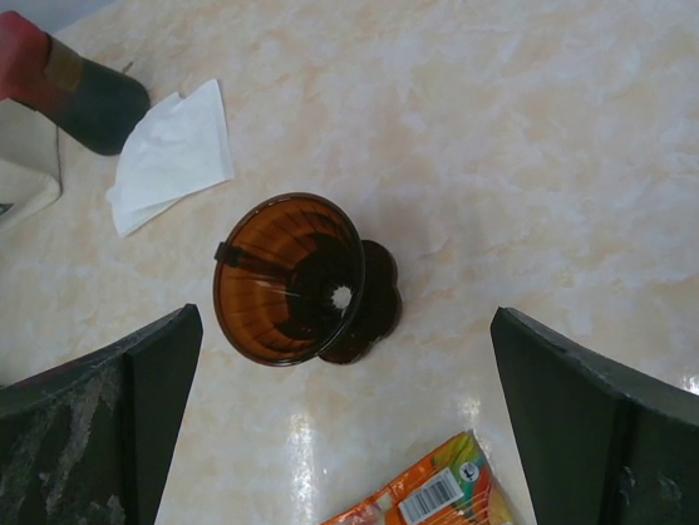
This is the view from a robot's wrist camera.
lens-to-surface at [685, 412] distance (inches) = 3
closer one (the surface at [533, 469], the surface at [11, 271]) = surface at [533, 469]
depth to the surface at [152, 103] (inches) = 20
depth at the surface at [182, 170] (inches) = 18
